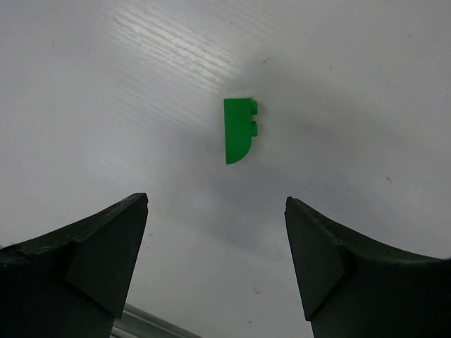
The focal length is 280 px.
### How far does the green lego located at (238, 109) extend at its longest? Answer in m.
0.043

### The green lego located at (238, 109) less wide than 0.052 m?
yes

